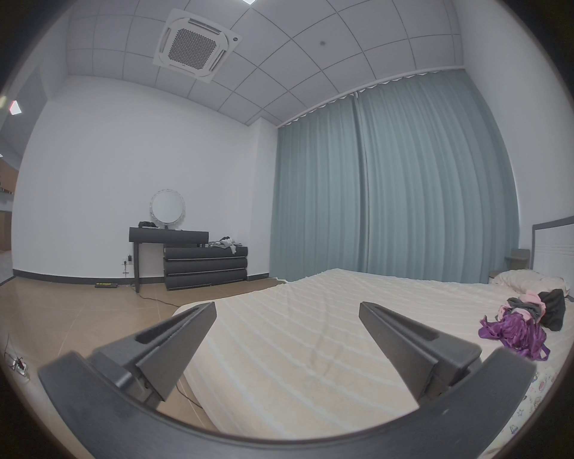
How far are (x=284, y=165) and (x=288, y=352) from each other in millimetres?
2666

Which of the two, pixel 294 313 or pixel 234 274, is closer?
pixel 294 313

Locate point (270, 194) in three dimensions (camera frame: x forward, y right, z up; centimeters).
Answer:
(264.4, -27.8, 61.5)

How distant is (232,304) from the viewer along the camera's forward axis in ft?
2.12

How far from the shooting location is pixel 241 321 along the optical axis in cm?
51.8

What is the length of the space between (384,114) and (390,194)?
107.6 centimetres

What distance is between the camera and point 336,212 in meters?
1.88

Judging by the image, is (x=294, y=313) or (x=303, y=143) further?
(x=303, y=143)

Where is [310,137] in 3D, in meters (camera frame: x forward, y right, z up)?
(2.237, 0.383, 1.482)

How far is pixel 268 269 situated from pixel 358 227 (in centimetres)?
163.8

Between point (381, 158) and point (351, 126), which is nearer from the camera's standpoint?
point (381, 158)

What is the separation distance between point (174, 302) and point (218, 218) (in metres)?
1.42

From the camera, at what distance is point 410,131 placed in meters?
1.27

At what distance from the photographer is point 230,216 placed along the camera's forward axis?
8.253 ft

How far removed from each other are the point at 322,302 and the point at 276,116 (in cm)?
305.7

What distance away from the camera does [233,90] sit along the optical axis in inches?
70.94

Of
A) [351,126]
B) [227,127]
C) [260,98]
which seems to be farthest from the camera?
[227,127]

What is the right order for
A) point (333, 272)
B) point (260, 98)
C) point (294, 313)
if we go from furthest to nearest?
point (260, 98)
point (333, 272)
point (294, 313)

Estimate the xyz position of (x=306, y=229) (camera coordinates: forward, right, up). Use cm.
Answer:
(216.9, 27.8, 0.3)

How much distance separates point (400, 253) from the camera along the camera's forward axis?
1.35 meters

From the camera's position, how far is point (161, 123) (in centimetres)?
161.5

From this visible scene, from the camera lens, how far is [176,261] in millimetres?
1639

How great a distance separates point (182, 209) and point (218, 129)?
1.54m
